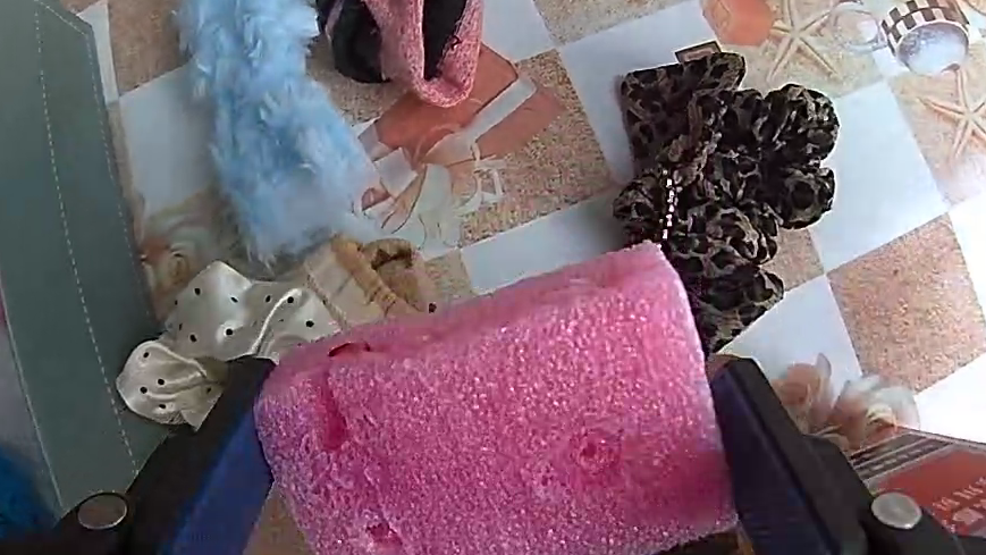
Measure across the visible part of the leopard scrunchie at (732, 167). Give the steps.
Physical size ≈ 10.6 cm
Opposite edges: (718, 350), (730, 49)
Apparent size = √((730 − 718)² + (350 − 49)²) = 301 px
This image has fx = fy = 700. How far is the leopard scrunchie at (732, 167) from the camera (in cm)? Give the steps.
Distance = focal length × physical size / apparent size = 700 × 10.6 / 301 = 24.7 cm
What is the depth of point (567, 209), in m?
0.266
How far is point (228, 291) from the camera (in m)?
0.230
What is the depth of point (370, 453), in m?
0.097
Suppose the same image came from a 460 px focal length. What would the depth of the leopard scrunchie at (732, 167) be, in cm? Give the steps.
Distance = focal length × physical size / apparent size = 460 × 10.6 / 301 = 16.2 cm
